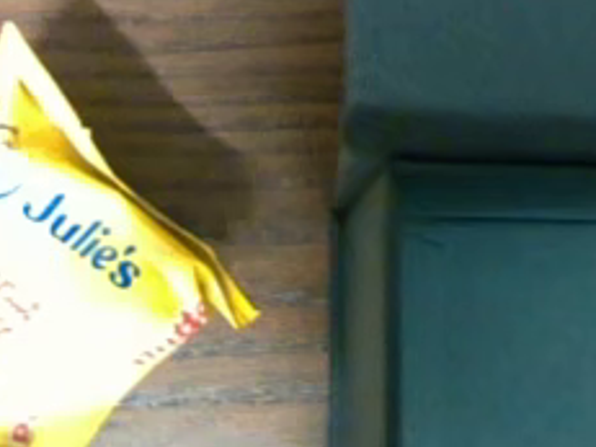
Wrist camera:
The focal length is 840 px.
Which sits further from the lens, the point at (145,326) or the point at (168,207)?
The point at (168,207)
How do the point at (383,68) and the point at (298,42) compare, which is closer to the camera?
The point at (383,68)
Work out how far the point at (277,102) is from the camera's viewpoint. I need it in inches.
7.1 inches
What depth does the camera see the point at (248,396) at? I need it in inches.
7.0 inches
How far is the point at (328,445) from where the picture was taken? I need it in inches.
7.0 inches
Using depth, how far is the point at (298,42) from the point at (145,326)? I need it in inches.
2.7 inches
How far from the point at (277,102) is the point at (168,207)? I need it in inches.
1.2 inches
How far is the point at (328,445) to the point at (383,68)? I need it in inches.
3.9 inches
